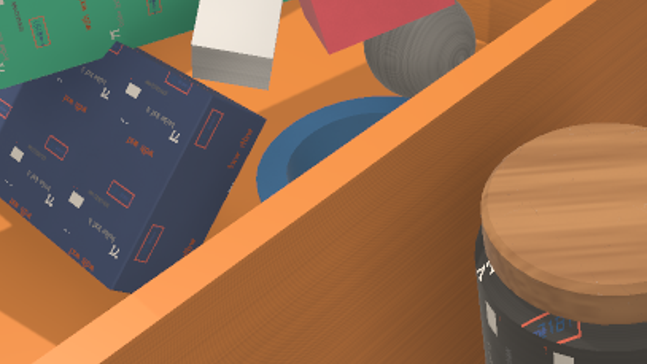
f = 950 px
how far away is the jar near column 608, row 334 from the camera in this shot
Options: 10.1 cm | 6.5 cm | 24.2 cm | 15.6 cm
24.2 cm

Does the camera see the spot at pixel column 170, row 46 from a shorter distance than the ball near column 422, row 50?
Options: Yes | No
No

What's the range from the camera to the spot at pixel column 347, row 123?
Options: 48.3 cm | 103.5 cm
48.3 cm

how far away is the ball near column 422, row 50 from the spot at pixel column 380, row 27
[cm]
2.5 cm

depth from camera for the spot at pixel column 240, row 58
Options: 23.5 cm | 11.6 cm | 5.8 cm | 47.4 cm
47.4 cm

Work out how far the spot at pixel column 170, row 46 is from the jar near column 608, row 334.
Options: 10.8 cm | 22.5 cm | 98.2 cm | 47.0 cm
47.0 cm

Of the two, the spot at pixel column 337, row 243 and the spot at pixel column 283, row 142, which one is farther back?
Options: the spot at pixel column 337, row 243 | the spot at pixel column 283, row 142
the spot at pixel column 283, row 142

